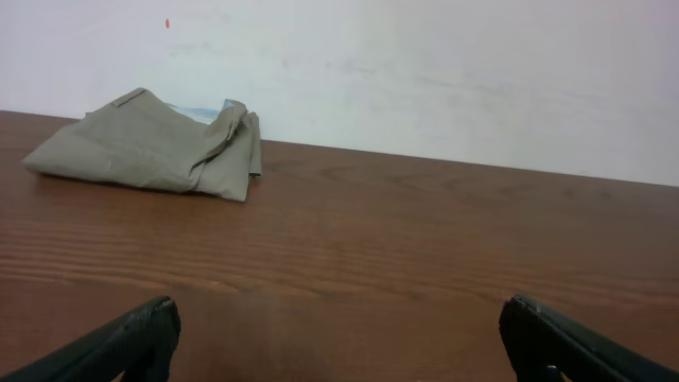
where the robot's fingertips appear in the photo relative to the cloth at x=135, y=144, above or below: below
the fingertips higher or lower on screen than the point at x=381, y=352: higher
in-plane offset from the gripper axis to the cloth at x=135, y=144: left by 24.9 cm; down by 5.9 cm
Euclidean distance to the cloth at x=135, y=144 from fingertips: 41.3 cm
